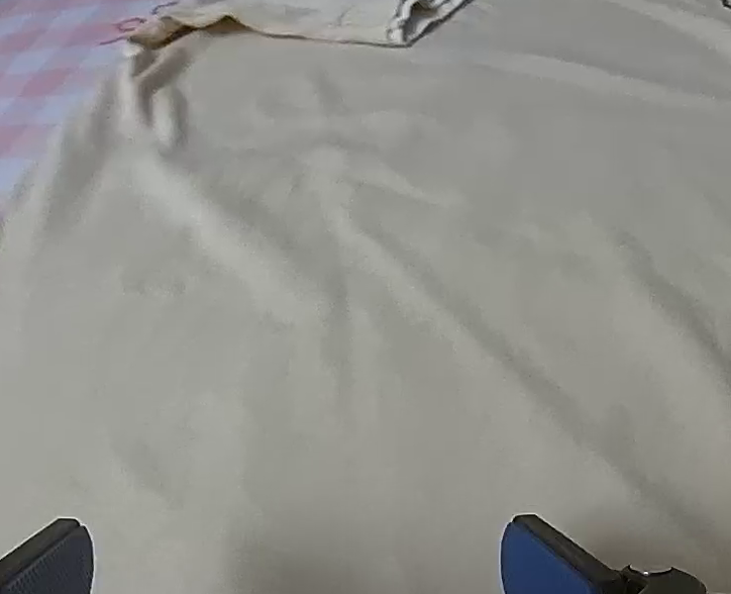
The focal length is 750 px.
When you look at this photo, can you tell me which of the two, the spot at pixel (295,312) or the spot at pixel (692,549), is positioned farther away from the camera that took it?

the spot at pixel (295,312)

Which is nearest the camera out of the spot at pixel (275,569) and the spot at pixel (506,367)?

the spot at pixel (275,569)

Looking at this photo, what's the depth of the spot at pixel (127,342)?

24.0 cm

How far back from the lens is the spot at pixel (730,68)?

32.6 cm

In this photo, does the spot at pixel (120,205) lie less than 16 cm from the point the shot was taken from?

no

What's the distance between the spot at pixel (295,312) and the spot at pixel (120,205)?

9.6 cm

